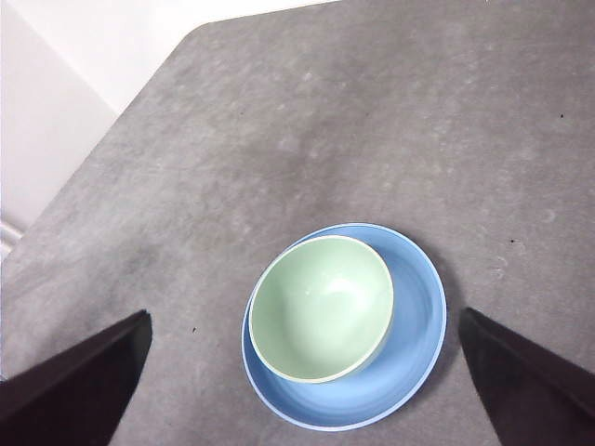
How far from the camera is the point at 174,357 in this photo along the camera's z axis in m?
0.474

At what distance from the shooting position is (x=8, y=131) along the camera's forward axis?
1.231 meters

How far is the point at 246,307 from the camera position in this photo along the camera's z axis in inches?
18.64

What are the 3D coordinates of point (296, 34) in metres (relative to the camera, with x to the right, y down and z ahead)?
(-0.017, -0.346, 0.778)

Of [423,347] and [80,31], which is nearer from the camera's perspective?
[423,347]

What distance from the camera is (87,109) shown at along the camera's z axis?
1325mm

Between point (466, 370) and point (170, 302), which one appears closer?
point (466, 370)

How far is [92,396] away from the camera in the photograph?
3.71 inches

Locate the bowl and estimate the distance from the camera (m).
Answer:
[320, 308], 0.426 m

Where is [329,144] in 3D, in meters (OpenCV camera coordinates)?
(0.033, -0.105, 0.570)

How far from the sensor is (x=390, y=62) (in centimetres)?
61.5

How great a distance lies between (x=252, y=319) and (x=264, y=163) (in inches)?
11.07

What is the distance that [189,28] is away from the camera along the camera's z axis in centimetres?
100.9

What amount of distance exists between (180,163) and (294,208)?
0.267 metres

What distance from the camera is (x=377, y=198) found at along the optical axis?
483 millimetres

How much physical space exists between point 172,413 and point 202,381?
0.042 metres

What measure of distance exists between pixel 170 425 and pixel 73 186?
552mm

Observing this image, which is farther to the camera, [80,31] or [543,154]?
[80,31]
